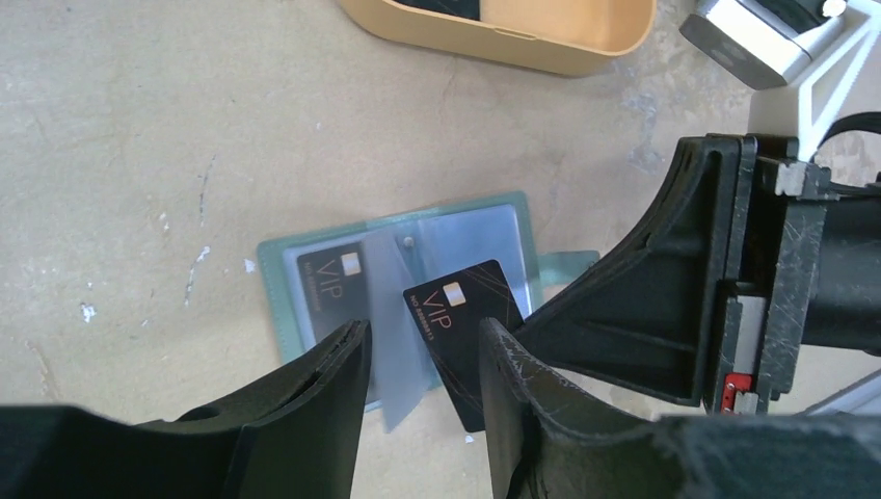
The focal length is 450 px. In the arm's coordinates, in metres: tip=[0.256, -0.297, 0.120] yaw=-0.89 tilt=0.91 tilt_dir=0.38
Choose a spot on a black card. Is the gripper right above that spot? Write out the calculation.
Black card: pixel (466, 296)
Going straight down, the gripper lands at: (367, 304)
Error right in the picture ~ 0.041 m
Error up in the picture ~ 0.006 m
Picture right, in the arm's axes = (cos(yaw), sin(yaw)) = (cos(-0.89), sin(-0.89)) = (0.629, -0.777)
Picture up, in the arm's axes = (-sin(yaw), cos(yaw)) = (0.777, 0.629)
Move = error right * picture right + error up * picture up = 0.041 * (0.629, -0.777) + 0.006 * (0.777, 0.629) = (0.030, -0.028) m
New position = tip + move = (0.256, -0.297) + (0.030, -0.028) = (0.286, -0.325) m
Distance to move = sqrt(0.030**2 + (-0.028)**2) = 0.041 m
Lined up (within 0.02 m)? 0.041 >= 0.02, so no
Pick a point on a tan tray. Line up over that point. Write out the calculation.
Tan tray: pixel (558, 25)
Going straight down, the gripper lands at: (367, 304)
Error right in the picture ~ 0.121 m
Error up in the picture ~ 0.175 m
Picture right, in the arm's axes = (cos(yaw), sin(yaw)) = (cos(-0.89), sin(-0.89)) = (0.629, -0.777)
Picture up, in the arm's axes = (-sin(yaw), cos(yaw)) = (0.777, 0.629)
Move = error right * picture right + error up * picture up = 0.121 * (0.629, -0.777) + 0.175 * (0.777, 0.629) = (0.212, 0.016) m
New position = tip + move = (0.256, -0.297) + (0.212, 0.016) = (0.468, -0.281) m
Distance to move = sqrt(0.212**2 + 0.016**2) = 0.213 m
Lined up before the move (within 0.02 m)? 0.213 >= 0.02, so no
